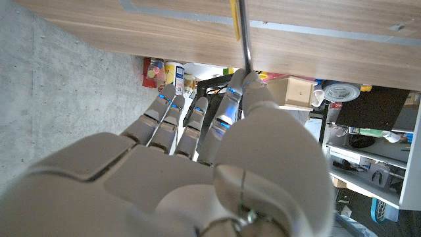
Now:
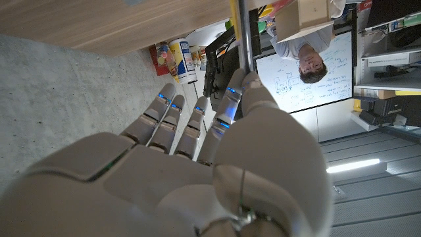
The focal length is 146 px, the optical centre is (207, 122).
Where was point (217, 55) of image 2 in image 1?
[208, 92]
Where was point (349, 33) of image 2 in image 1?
[320, 120]
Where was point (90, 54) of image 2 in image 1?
[69, 34]
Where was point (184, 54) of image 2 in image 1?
[177, 78]
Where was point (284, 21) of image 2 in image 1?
[273, 90]
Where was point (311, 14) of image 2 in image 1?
[296, 95]
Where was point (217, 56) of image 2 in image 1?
[207, 93]
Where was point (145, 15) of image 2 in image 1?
[142, 27]
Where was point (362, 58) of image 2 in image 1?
[326, 144]
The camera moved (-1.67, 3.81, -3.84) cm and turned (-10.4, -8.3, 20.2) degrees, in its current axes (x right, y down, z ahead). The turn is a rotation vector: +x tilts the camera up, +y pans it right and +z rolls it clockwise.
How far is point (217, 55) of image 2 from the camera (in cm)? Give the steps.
Same point in image 1: (208, 92)
Lens distortion: small, but non-square pixels can throw off triangulation
Depth by eye ≈ 74.8 cm
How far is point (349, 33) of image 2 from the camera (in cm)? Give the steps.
Same point in image 1: (320, 120)
Lens distortion: small, but non-square pixels can throw off triangulation
Depth by eye ≈ 182.7 cm
